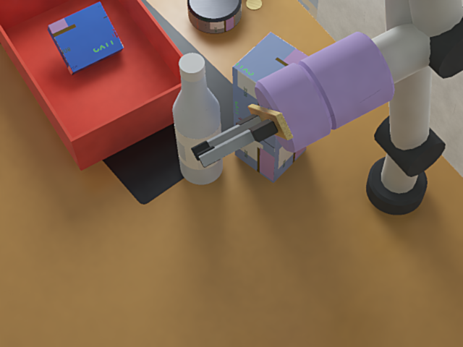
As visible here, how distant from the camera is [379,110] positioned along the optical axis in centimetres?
120.5

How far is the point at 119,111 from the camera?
47.53 inches

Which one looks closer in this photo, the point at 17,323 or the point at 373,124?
the point at 17,323

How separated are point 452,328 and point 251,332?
0.826 feet

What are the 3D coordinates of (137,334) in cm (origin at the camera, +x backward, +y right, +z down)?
(-103.4, -11.8, 20.2)

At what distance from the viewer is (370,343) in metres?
1.023

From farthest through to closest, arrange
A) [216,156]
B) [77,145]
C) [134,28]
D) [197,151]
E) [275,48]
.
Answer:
[134,28], [77,145], [275,48], [197,151], [216,156]

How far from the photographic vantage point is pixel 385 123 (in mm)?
1014

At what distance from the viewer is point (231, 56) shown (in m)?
1.261

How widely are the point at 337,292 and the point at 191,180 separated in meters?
0.253

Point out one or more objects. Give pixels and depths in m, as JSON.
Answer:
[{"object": "box", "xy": [85, 38], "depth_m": 1.226}, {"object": "coin", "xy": [254, 4], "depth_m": 1.313}]

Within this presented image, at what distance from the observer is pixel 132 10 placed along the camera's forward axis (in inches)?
50.15

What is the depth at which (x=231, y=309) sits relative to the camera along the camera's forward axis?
104.9 centimetres

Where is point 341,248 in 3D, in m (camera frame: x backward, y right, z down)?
(-1.090, 0.145, 0.099)

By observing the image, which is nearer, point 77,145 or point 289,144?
point 289,144

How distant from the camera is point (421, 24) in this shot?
0.737m

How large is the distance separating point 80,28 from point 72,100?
0.108 meters

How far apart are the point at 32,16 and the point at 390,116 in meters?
0.636
